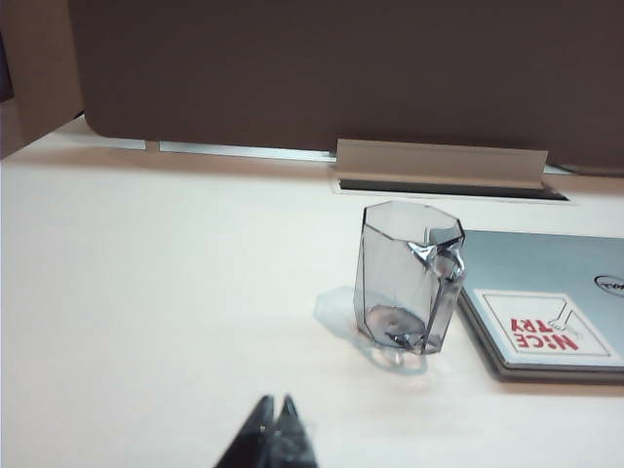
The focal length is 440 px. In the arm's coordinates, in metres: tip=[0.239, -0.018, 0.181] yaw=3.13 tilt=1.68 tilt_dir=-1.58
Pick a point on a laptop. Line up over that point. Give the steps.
Laptop: pixel (542, 296)
Spot straight below the gripper: below the image
Gap right in the image ~ 0.223 m
Gap up in the image ~ 0.292 m
Image right, in the arm's axes = (cos(yaw), sin(yaw)) = (cos(3.13), sin(3.13)) = (-1.000, 0.012)
Image up, in the arm's axes = (-sin(yaw), cos(yaw)) = (-0.012, -1.000)
Move = gap right * image right + gap up * image up = 0.223 * (-1.000, 0.012) + 0.292 * (-0.012, -1.000) = (-0.227, -0.289) m
New position = tip + move = (0.239, -0.018) + (-0.227, -0.289) = (0.012, -0.307) m
Length of the move = sqrt((-0.227)**2 + (-0.289)**2) = 0.367 m
Lined up before the move (within 0.02 m)? 0.367 >= 0.02, so no
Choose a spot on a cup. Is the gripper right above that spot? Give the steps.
Cup: pixel (410, 265)
Spot straight below the gripper: below the image
Gap right in the image ~ 0.075 m
Gap up in the image ~ 0.207 m
Image right, in the arm's axes = (cos(yaw), sin(yaw)) = (cos(3.13), sin(3.13)) = (-1.000, 0.012)
Image up, in the arm's axes = (-sin(yaw), cos(yaw)) = (-0.012, -1.000)
Move = gap right * image right + gap up * image up = 0.075 * (-1.000, 0.012) + 0.207 * (-0.012, -1.000) = (-0.077, -0.206) m
New position = tip + move = (0.239, -0.018) + (-0.077, -0.206) = (0.162, -0.224) m
Length of the move = sqrt((-0.077)**2 + (-0.206)**2) = 0.220 m
Lined up (within 0.02 m)? 0.220 >= 0.02, so no
